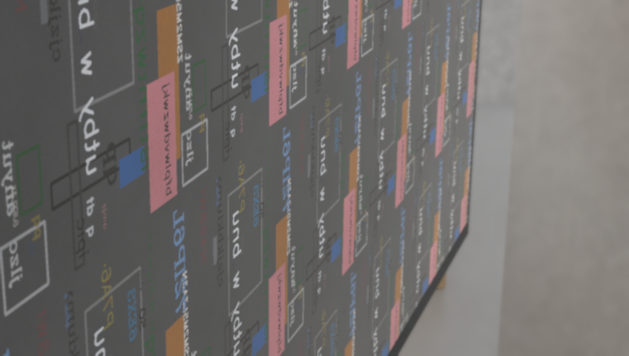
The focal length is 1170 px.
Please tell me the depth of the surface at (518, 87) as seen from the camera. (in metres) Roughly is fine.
The surface at (518, 87) sits about 1.18m away.
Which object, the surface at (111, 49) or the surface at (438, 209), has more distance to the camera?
The surface at (438, 209), by depth.
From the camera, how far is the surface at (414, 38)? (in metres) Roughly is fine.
0.52m from the camera.
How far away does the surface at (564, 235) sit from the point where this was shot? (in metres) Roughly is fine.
1.10m from the camera.
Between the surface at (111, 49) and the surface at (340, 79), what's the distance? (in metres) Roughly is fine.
Best guess: 0.17m.
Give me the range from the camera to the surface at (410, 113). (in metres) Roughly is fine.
Approximately 0.53m.
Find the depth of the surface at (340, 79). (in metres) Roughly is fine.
0.41m or so.
